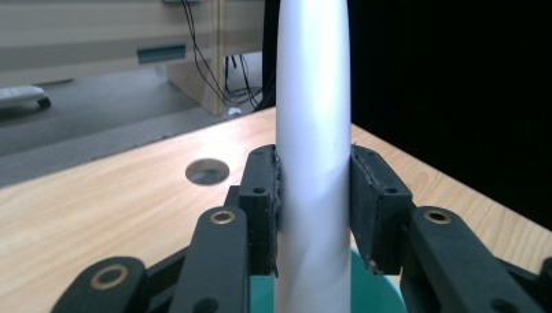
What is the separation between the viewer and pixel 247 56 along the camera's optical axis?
1.837m

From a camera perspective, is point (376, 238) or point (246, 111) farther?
point (246, 111)

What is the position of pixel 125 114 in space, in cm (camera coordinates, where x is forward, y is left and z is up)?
(154.1, 77.5, 21.7)

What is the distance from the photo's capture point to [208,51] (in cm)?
141.1

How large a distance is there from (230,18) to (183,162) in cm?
124.4

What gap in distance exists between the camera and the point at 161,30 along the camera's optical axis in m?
1.223

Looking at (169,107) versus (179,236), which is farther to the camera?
(169,107)

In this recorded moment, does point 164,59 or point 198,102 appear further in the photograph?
point 198,102

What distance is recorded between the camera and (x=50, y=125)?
139.3 centimetres

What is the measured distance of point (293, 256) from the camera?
9.0 centimetres

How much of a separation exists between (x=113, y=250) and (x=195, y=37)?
4.154 feet

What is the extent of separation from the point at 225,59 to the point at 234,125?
1.189 m

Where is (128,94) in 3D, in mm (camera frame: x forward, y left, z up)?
(1729, 855, 363)

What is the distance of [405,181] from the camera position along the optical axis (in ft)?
1.205

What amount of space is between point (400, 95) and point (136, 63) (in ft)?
3.397

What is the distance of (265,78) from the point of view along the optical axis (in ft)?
4.583

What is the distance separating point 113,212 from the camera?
28.1 centimetres

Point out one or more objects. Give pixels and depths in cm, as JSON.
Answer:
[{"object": "smooth white handle", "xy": [313, 195], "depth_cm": 8.7}]
